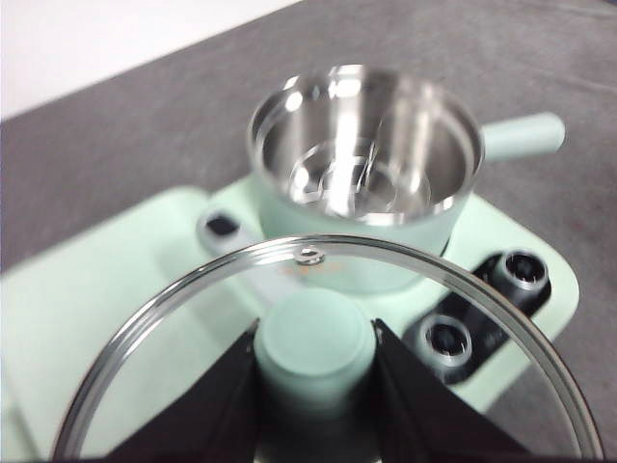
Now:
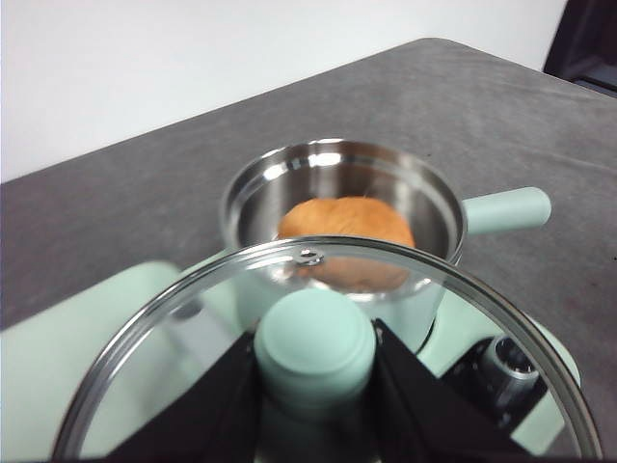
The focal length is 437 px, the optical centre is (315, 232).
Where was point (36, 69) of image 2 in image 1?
out of view
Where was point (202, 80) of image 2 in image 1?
[207, 0]
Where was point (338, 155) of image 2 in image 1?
[358, 85]
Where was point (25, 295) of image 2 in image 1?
[57, 225]
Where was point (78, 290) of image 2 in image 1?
[107, 219]
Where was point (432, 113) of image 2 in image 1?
[445, 33]
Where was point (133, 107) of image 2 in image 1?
[138, 32]
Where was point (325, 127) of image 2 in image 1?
[333, 51]
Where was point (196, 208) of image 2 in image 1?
[211, 138]
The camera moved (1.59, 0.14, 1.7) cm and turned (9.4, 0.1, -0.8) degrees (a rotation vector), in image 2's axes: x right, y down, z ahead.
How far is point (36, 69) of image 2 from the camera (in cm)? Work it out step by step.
In image 1: out of view, so can't triangulate
Depth by eye ≈ 48.7 cm
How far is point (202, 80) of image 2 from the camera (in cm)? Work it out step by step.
In image 1: (207, 0)
Lens distortion: small
Without the rotation = (207, 0) rotated by (-9.4, -0.1, 0.8) degrees = (216, 84)
Parallax in x = 216 - 202 = 14 px
Pixels from centre = 216 - 315 = -99 px
Depth = (focal length × move right - pixels from centre × move ahead) / parallax = (437 × 1.59 - (-99) × 1.7) / 14 = (694.83 - (-168.3)) / 14 = 863.13 / 14 = 61.7 cm
